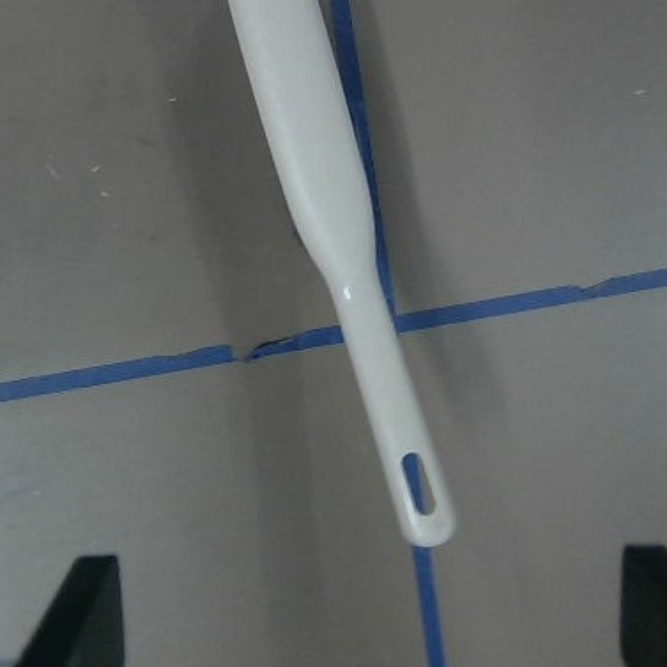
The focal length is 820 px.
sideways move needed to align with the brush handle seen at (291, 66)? left by 2.0 cm
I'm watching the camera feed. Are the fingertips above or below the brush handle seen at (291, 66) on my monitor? below
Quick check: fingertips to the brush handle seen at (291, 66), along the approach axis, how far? 21.8 cm
